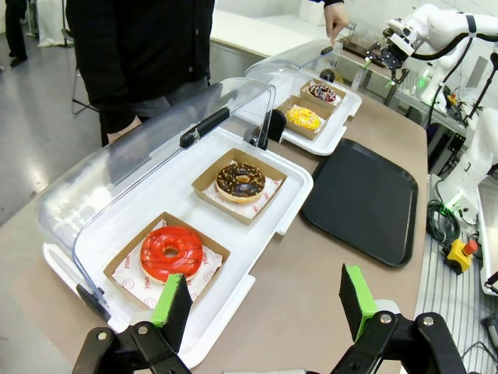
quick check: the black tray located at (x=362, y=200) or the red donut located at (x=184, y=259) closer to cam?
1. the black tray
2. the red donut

2.

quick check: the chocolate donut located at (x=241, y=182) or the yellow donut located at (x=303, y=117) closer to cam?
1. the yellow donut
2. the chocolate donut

2.

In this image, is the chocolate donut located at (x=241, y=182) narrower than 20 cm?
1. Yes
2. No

1.

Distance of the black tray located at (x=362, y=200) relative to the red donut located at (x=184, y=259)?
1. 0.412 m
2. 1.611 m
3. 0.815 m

1.

